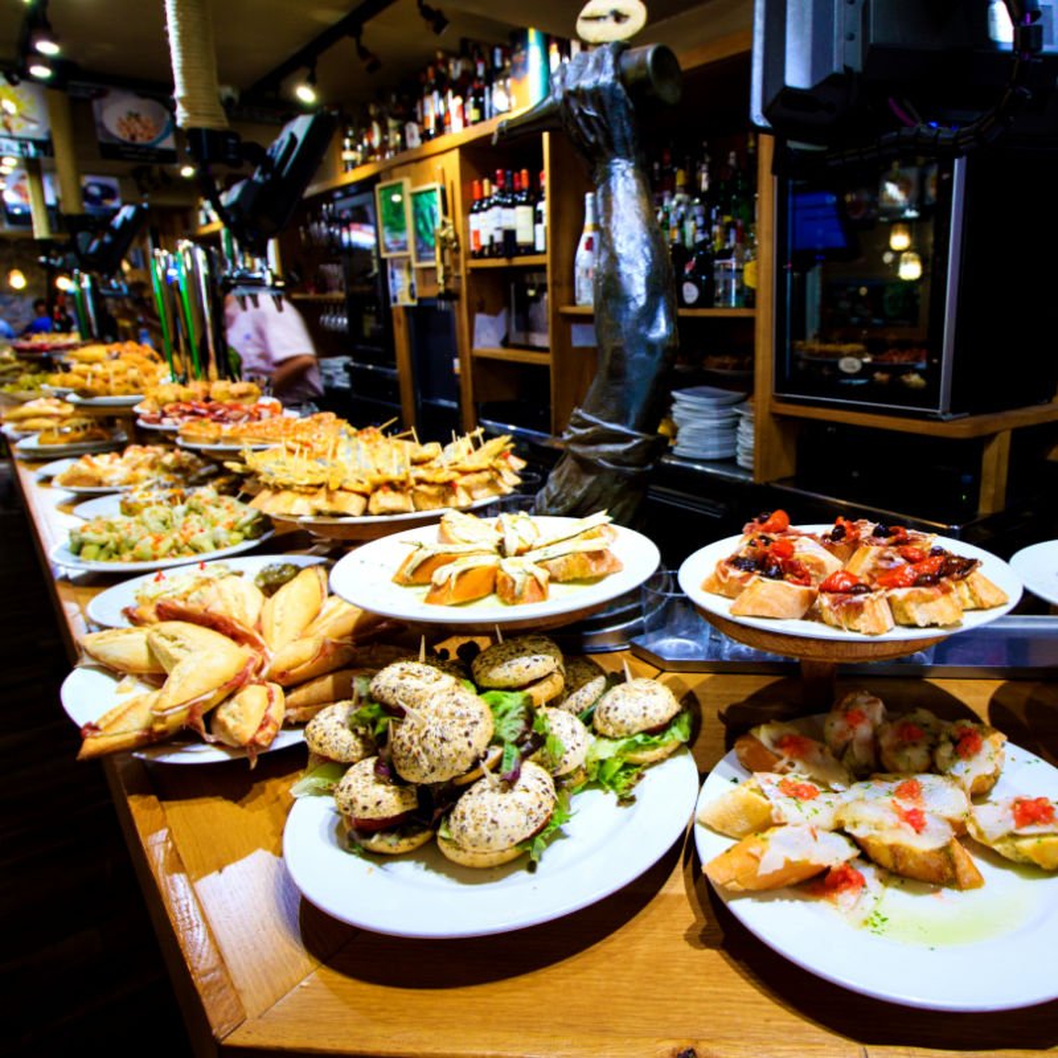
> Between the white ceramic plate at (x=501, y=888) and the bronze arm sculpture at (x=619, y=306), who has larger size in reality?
bronze arm sculpture
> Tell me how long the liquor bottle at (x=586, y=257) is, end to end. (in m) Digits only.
0.27
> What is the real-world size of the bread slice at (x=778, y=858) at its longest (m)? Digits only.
0.11
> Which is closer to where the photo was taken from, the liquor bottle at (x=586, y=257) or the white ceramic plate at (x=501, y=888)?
white ceramic plate
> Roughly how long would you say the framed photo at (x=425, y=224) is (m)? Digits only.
0.26
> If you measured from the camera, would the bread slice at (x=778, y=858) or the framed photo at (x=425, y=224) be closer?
bread slice
